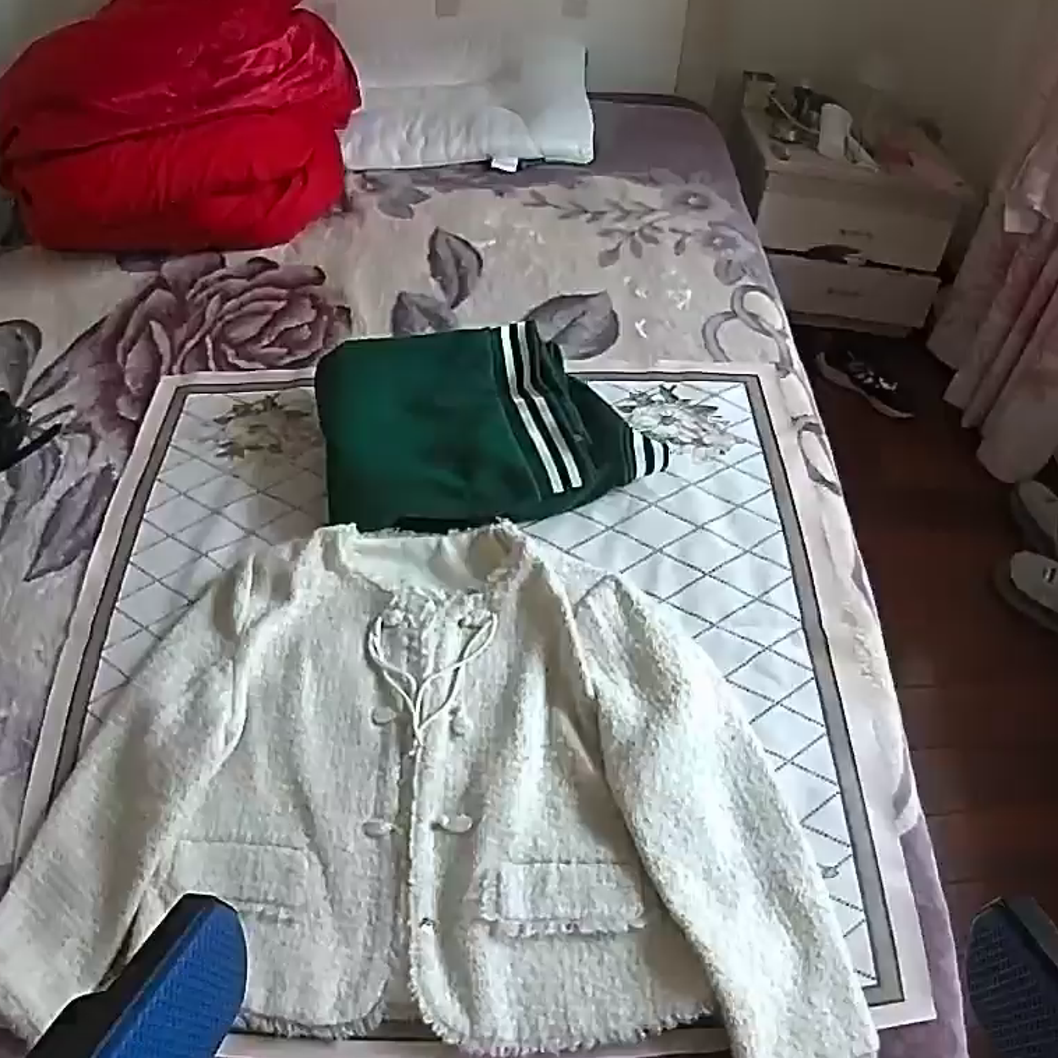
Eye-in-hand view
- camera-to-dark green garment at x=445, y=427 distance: 35 inches
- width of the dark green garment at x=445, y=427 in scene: 13 inches
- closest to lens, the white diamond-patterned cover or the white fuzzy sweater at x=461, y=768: the white fuzzy sweater
